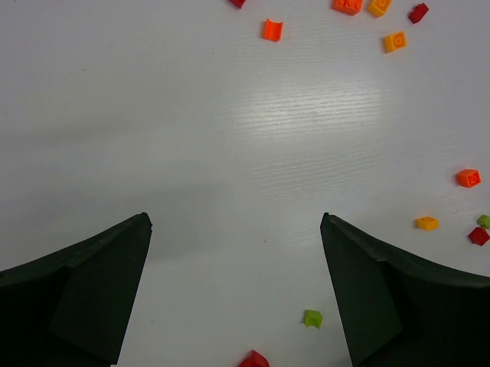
1. Turning the image 90 degrees clockwise, in which half would the red lego at x=419, y=11 land, top or bottom?
bottom
2. Suppose the green lego at x=314, y=319 is pushed on its left side, camera view. Does it slide toward the red lego at x=419, y=11?
yes
3. Which way, leftward or rightward in the camera's view, must the orange lego at x=468, y=177 be slid to knock into the green lego at x=314, y=319?
leftward
4. Which side of the gripper, left or right, faces toward the orange lego at x=468, y=177 in the camera image?
right
